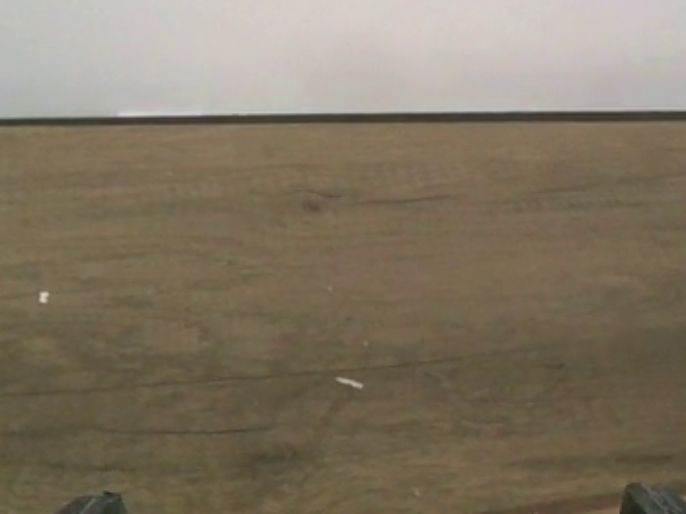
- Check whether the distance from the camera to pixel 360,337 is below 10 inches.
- No
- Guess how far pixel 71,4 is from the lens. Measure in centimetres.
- 52.8 centimetres
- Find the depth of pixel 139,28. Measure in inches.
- 21.6 inches
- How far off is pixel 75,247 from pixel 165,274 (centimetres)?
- 6.0 centimetres
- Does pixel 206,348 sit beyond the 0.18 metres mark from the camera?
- Yes
